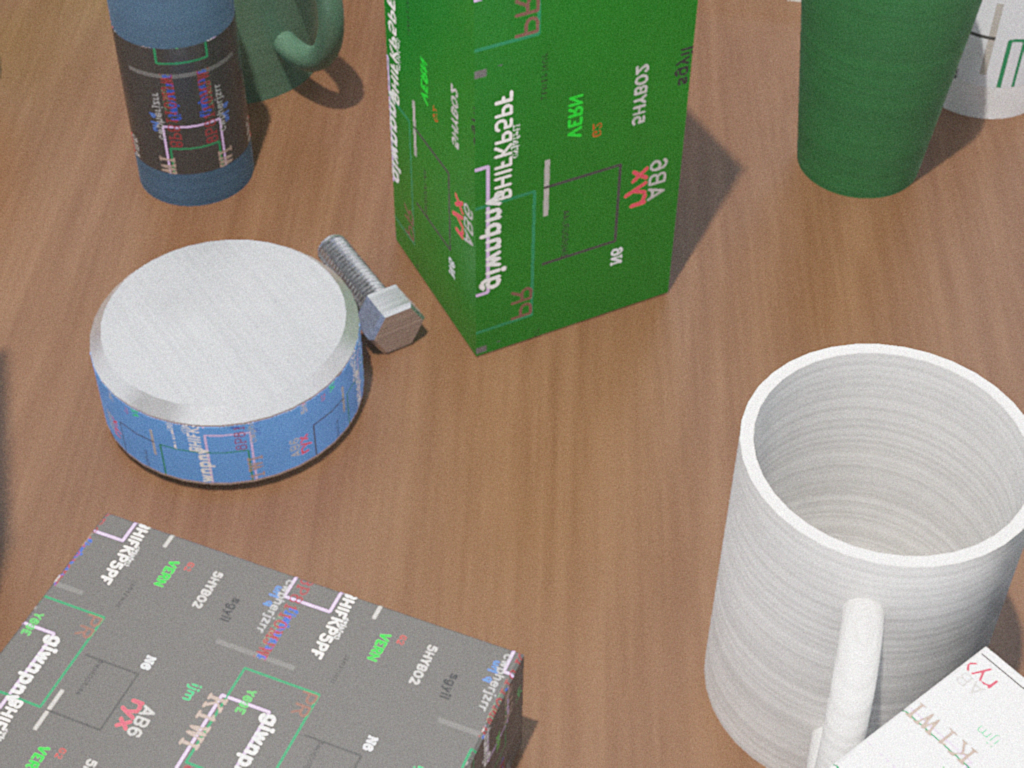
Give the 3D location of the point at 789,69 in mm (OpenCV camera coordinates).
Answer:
(114, -129, 693)

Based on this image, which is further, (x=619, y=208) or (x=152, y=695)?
(x=619, y=208)

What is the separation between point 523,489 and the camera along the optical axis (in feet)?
1.740

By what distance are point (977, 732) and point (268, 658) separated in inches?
6.91

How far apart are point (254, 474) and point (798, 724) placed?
0.186 m

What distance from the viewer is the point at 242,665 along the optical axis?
43.0 cm

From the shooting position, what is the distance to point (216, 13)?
578 millimetres

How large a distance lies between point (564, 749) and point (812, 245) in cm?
23.4

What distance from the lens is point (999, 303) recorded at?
23.38 inches

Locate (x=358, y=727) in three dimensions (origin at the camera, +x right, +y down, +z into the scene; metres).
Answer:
(-0.038, 0.085, 0.417)

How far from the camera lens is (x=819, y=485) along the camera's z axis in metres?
0.472

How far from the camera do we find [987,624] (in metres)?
0.420

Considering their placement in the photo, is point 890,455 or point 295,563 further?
point 295,563

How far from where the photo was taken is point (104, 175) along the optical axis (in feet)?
2.097

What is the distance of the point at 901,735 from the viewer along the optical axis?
0.376 meters

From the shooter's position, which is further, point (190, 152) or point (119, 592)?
point (190, 152)

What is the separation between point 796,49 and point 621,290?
0.180 m
